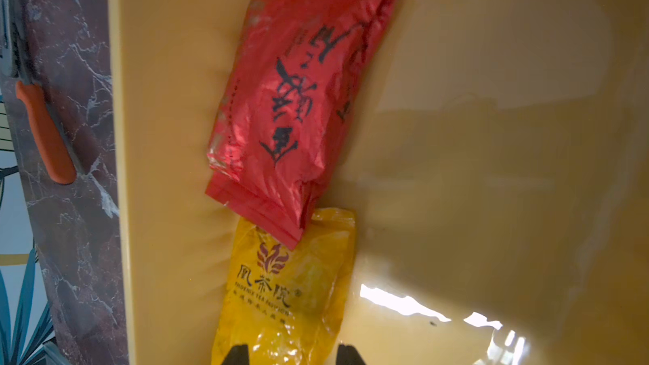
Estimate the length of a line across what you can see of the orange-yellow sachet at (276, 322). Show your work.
True size ≈ 5.6 cm
Edge pixels: (221, 311), (337, 335)
Size in pixels = sqrt((337 - 221)^2 + (335 - 311)^2) = 118 px
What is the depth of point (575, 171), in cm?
8.3
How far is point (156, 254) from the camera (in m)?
0.121
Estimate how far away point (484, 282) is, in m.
0.101
